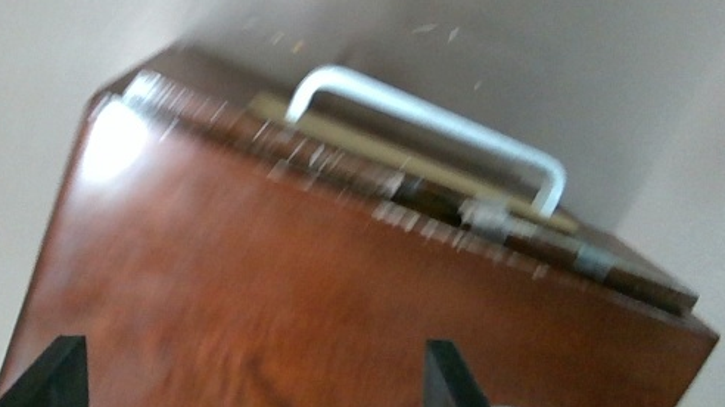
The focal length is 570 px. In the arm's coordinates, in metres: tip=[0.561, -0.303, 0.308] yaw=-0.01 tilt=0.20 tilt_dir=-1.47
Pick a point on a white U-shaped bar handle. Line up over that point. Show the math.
White U-shaped bar handle: pixel (342, 81)
Spot straight below the gripper: (265, 206)
Gap right in the picture ≈ 0.059 m
Gap up in the picture ≈ 0.018 m
Picture right, in the arm's axes = (cos(yaw), sin(yaw)) = (cos(-0.01), sin(-0.01)) = (1.000, -0.010)
Picture up, in the arm's axes = (-sin(yaw), cos(yaw)) = (0.010, 1.000)
Move = gap right × picture right + gap up × picture up = 0.059 × (1.000, -0.010) + 0.018 × (0.010, 1.000) = (0.059, 0.017) m
New position = tip + move = (0.561, -0.303) + (0.059, 0.017) = (0.620, -0.286) m
Length of the move = √(0.059² + 0.017²) = 0.061 m
Already lined up (within 0.02 m)? 0.061 ≥ 0.02, so no
